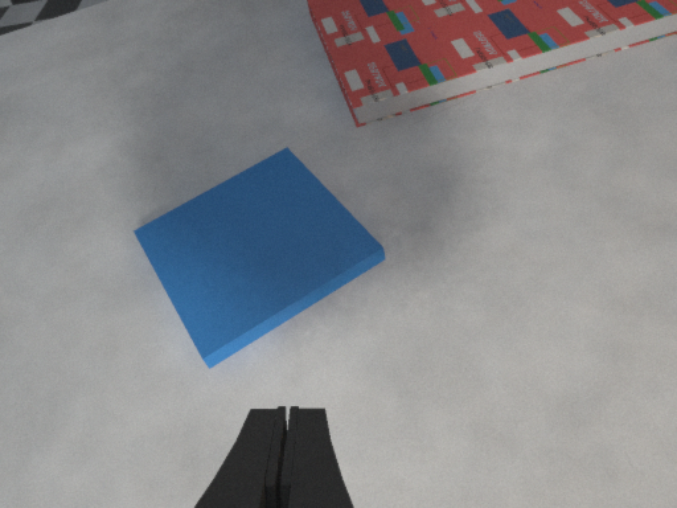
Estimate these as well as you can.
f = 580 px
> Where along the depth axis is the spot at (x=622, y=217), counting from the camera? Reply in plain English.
The spot at (x=622, y=217) sits 0.27 m from the camera.
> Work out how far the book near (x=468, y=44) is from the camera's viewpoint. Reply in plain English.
The camera sees the book near (x=468, y=44) at a depth of 0.35 m.
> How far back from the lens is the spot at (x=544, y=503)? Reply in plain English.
From the lens, the spot at (x=544, y=503) is about 0.20 m away.
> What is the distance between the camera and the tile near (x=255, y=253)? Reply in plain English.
The distance between the camera and the tile near (x=255, y=253) comes out to 0.28 m.
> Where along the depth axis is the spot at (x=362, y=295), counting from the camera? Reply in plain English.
By my estimate, the spot at (x=362, y=295) is 0.27 m from the camera.
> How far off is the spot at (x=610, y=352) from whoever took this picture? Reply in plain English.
Seen from the camera, the spot at (x=610, y=352) lies at a depth of 0.23 m.
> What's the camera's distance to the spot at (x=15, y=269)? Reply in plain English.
From the lens, the spot at (x=15, y=269) is about 0.32 m away.
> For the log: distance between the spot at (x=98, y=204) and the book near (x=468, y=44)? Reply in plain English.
A string stretched from the spot at (x=98, y=204) to the book near (x=468, y=44) would measure 0.24 m.
